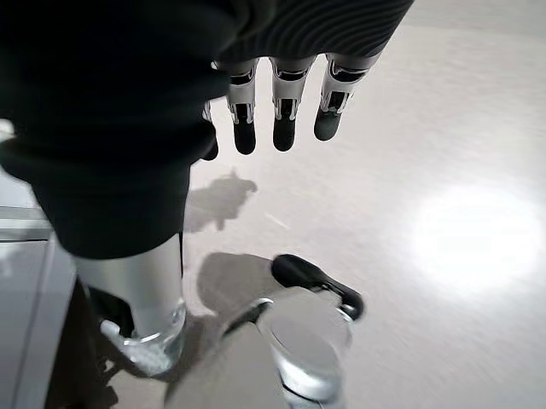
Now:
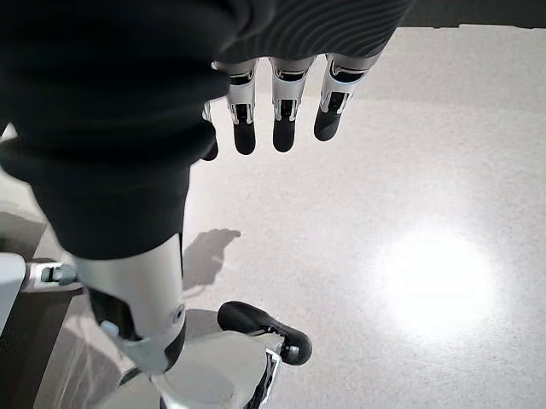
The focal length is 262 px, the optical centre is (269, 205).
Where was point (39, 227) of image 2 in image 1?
hidden
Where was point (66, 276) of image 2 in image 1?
hidden
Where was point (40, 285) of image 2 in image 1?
hidden
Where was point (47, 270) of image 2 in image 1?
hidden
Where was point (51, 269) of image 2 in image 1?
hidden
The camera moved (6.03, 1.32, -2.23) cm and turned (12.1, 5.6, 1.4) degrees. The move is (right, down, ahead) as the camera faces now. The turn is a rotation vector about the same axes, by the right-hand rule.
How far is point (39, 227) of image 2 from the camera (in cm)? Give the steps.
Same point in image 1: hidden, so can't triangulate
Depth by eye: about 67.9 cm
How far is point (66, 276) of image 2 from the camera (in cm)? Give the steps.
Same point in image 1: hidden, so can't triangulate
Depth by eye: about 62.2 cm
